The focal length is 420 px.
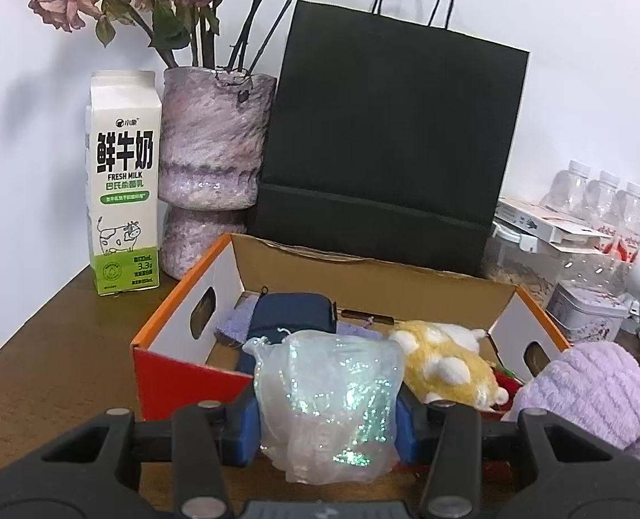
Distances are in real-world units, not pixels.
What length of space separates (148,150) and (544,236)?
0.426m

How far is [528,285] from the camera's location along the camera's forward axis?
1.519 feet

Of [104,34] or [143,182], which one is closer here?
[104,34]

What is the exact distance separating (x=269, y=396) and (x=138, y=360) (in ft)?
0.449

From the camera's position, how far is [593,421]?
0.129 metres

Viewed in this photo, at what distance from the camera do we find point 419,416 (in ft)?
0.352

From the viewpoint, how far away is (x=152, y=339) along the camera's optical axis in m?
0.246

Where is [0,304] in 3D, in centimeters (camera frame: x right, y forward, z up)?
(-59.4, 61.0, -7.3)

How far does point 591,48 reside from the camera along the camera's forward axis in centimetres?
45.5

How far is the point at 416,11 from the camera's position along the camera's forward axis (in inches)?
18.01

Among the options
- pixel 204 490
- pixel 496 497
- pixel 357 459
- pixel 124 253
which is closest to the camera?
pixel 204 490

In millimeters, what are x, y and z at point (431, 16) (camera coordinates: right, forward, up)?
(140, 459, 314)

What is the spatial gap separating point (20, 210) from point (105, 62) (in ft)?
0.905

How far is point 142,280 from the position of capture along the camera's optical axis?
0.429 meters

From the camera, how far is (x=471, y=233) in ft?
1.427

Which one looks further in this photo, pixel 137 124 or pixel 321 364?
pixel 137 124

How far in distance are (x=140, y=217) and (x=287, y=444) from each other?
0.346 metres

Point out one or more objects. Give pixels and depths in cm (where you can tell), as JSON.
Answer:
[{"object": "red cardboard box", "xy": [184, 386], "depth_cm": 22.9}, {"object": "yellow plush toy", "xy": [449, 364], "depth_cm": 27.7}, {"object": "clear iridescent plastic bag", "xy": [328, 403]}, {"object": "milk carton", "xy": [125, 184], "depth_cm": 38.0}, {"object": "black paper bag", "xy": [387, 139], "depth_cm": 41.3}, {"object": "dark blue pouch", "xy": [294, 313], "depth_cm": 34.1}]
